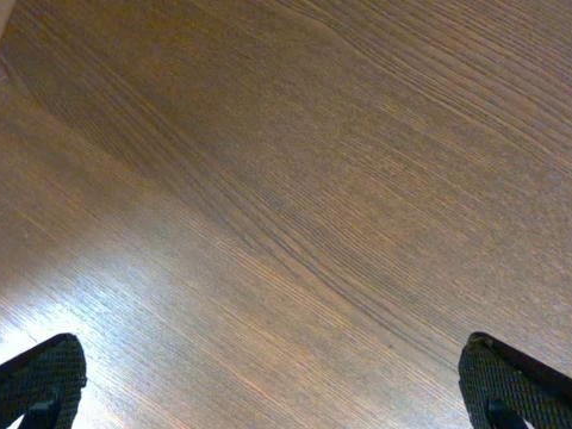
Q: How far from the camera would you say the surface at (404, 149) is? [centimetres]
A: Somewhere near 29.1 cm.
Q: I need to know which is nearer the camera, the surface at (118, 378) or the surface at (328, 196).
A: The surface at (328, 196), I think.
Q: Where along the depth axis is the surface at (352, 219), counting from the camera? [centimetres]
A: I'd say 30.2 cm.
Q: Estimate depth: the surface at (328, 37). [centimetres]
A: It's about 29.4 cm away.
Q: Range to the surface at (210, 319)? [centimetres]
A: I'd estimate 33.0 cm.
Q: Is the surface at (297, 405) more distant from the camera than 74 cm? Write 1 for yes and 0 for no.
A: 0
